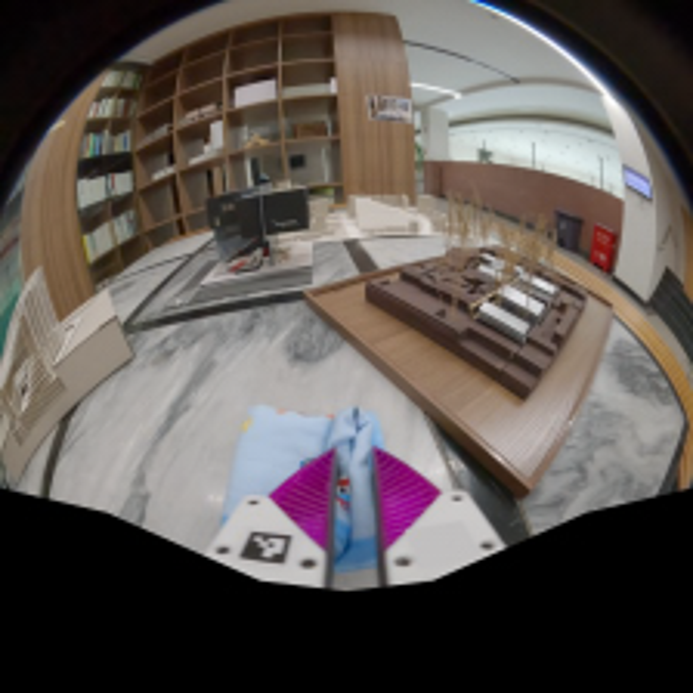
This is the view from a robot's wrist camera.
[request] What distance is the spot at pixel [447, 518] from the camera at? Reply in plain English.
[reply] Approximately 8.0 cm.
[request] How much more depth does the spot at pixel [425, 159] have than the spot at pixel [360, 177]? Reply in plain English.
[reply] 311.7 cm farther.
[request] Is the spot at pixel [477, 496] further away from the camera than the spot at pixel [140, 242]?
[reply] nope
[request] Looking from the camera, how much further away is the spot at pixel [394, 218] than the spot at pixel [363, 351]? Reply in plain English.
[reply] 55.3 cm.
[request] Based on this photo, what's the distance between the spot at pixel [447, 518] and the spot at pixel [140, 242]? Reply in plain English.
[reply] They're about 328.4 cm apart.
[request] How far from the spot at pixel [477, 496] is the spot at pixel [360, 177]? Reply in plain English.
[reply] ~258.4 cm
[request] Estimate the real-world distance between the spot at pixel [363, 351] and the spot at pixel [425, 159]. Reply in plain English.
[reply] Approximately 700.1 cm.
